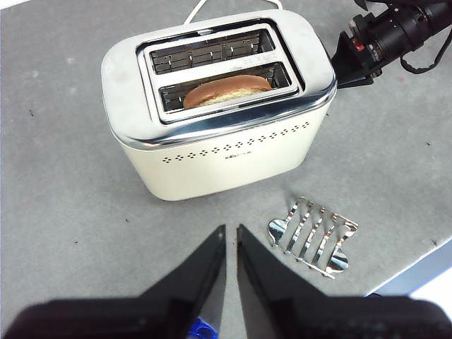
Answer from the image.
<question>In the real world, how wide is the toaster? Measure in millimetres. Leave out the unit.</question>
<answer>238</answer>
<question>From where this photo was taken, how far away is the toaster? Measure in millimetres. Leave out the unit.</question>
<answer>333</answer>
